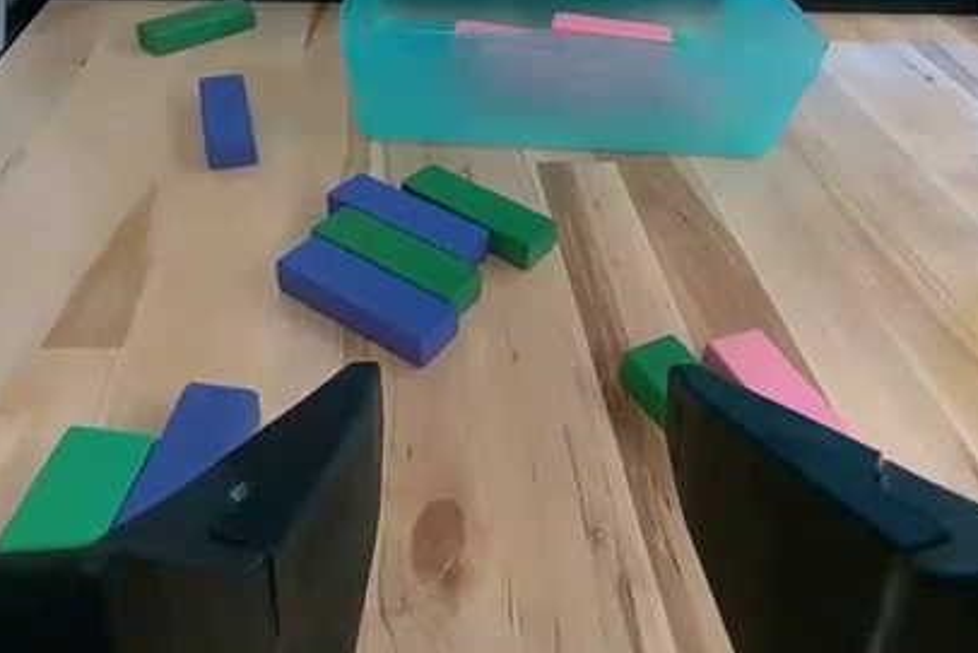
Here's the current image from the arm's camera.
(1) Coming at the purple block located at (384, 307) from the side nearest the gripper: is that from the right or left in the image?
1) right 2) left
Solution: 1
(2) In the camera image, with column numbers increasing leftward, does the purple block located at (384, 307) have a smaller or larger column number than the gripper?
1) smaller 2) larger
Solution: 2
